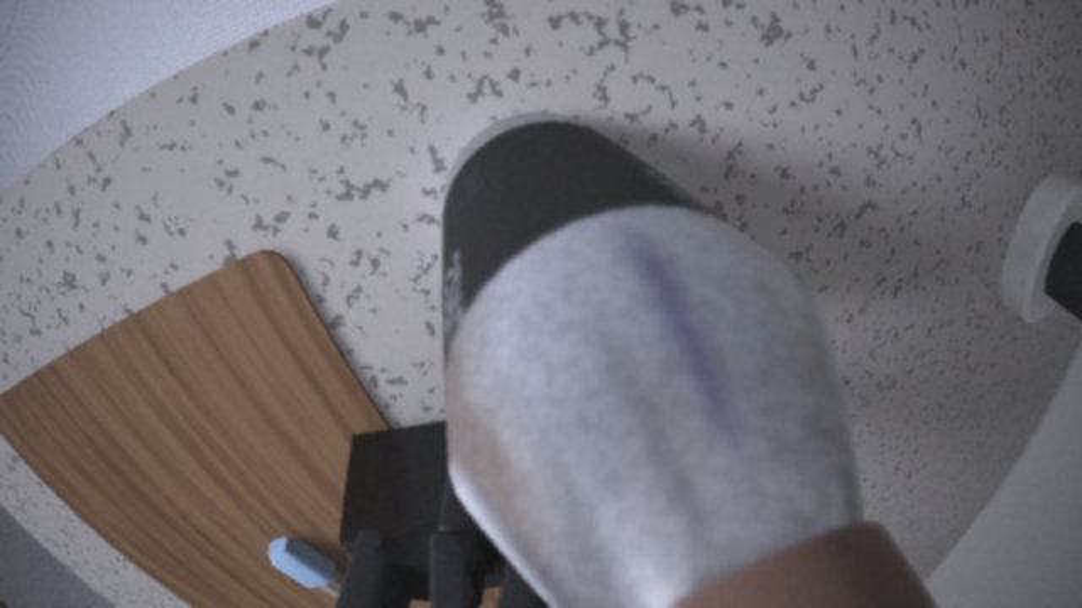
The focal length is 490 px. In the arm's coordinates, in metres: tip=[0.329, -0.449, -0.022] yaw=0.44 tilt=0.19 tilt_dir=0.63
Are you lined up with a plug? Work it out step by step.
Plug: pixel (305, 564)
Where the gripper would land: (484, 361)
Gap right in the picture ~ -0.088 m
Gap up in the picture ~ -0.092 m
Picture right, in the arm's axes = (cos(yaw), sin(yaw)) = (cos(0.44), sin(0.44)) = (0.905, 0.426)
Picture up, in the arm's axes = (-sin(yaw), cos(yaw)) = (-0.426, 0.905)
Move = gap right * picture right + gap up * picture up = -0.088 * (0.905, 0.426) + (-0.092) * (-0.426, 0.905) = (-0.040, -0.121) m
New position = tip + move = (0.329, -0.449) + (-0.040, -0.121) = (0.289, -0.570) m
Distance to move = sqrt((-0.040)**2 + (-0.121)**2) = 0.127 m
Lined up (within 0.02 m)? 0.127 >= 0.02, so no
